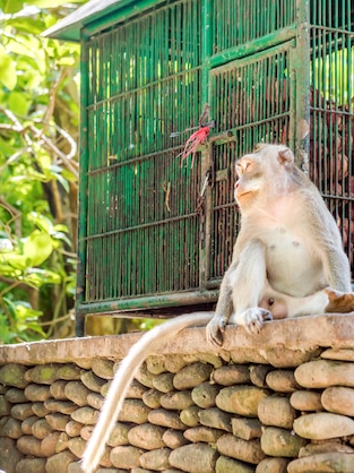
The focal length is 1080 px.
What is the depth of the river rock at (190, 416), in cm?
592.6
